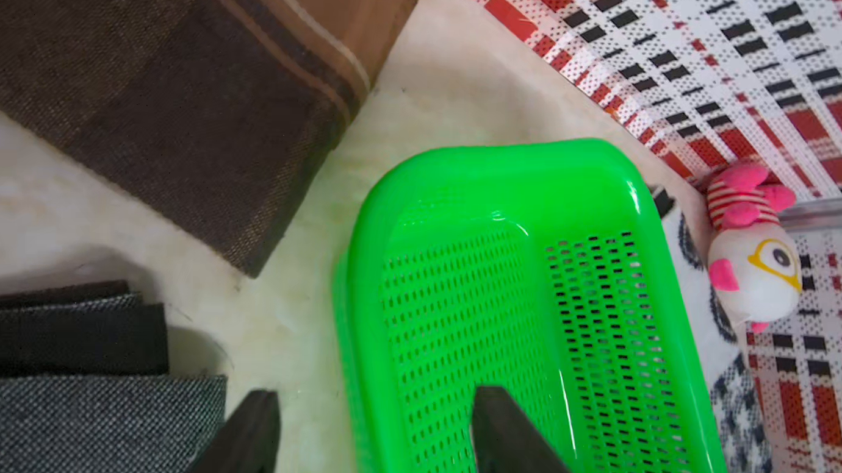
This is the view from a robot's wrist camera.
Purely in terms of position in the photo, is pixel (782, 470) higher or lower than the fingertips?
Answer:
lower
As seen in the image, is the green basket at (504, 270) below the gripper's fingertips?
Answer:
no
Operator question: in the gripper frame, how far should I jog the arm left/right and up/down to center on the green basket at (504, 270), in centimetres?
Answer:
11.1 cm right, 13.4 cm down
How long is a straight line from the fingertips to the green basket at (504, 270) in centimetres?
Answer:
approx. 27.5 cm
